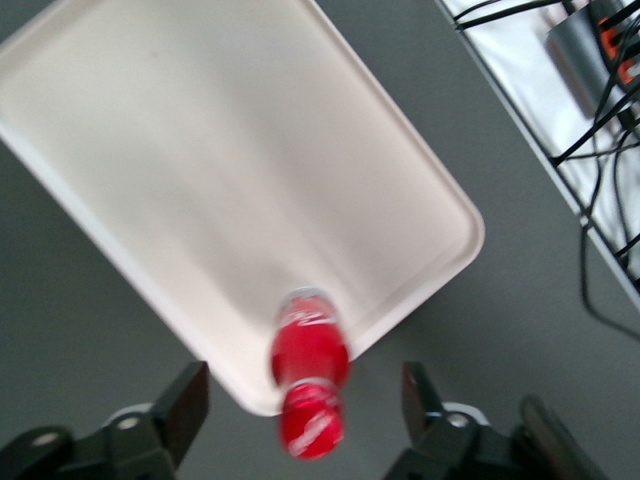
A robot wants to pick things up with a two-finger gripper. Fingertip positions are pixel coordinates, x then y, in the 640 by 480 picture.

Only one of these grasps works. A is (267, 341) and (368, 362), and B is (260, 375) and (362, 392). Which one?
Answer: B

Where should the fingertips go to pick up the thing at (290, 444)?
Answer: [[259, 387], [356, 374]]

